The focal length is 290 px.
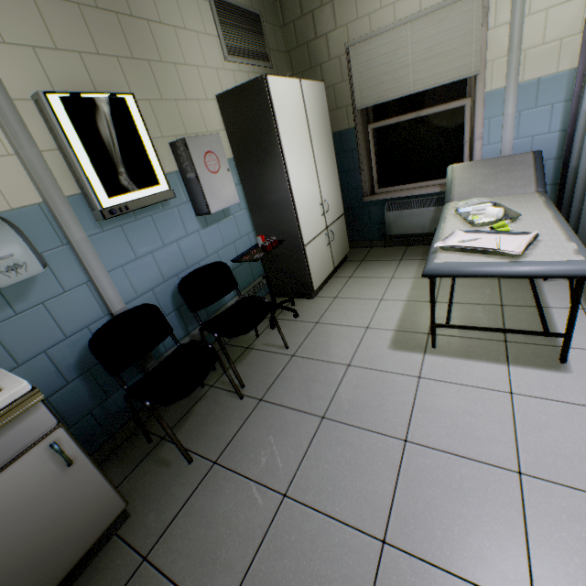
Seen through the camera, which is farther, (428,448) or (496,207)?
(496,207)

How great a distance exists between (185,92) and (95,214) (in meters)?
1.34

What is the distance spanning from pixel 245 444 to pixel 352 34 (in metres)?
4.17

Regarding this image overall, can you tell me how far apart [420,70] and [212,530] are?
13.9ft

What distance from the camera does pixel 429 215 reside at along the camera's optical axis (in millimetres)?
3648

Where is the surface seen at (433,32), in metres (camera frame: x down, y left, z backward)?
(-2.57, -1.39, -2.89)

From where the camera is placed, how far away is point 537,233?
1.75 metres

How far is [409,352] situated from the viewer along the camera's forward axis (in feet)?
7.25

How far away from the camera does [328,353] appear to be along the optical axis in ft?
7.93

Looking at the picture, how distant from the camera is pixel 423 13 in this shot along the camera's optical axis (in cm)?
285

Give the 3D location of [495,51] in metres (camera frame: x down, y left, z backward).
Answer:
(-2.30, -1.94, -2.80)

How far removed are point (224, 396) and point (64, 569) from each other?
1.15 meters

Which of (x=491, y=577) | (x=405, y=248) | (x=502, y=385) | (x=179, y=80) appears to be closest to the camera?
(x=491, y=577)

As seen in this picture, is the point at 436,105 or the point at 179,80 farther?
the point at 436,105

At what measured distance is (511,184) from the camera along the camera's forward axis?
2.74 meters

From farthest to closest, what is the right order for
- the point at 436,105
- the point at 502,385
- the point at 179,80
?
the point at 436,105
the point at 179,80
the point at 502,385

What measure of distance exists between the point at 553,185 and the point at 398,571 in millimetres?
3736

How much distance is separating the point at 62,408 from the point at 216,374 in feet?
3.42

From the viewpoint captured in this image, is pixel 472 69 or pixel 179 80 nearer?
pixel 179 80

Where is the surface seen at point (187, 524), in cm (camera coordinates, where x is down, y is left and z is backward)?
(118, 54, -149)

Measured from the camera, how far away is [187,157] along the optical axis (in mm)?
2293

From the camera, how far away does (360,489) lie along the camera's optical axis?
1448mm

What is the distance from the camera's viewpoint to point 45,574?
1.25m
